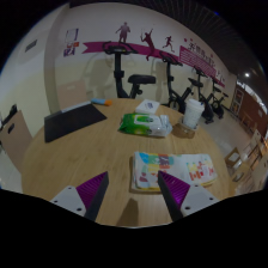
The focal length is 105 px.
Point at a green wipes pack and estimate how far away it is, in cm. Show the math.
Position in the image: (144, 124)
Edges: (121, 122), (172, 127)
Size in pixels = sqrt((172 - 121)**2 + (127 - 122)**2) = 51 px
Real size ~ 21.0 cm
Depth = focal length * real size / size in pixels = 105 * 21.0 / 51 = 43.2 cm
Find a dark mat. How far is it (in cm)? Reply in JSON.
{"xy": [72, 121], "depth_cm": 44.0}
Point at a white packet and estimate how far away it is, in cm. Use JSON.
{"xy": [148, 107], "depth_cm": 59.0}
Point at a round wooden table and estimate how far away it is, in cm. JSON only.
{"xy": [84, 162], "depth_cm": 28.8}
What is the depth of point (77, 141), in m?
0.351
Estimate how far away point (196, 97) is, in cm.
301.2
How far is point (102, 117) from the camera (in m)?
0.491
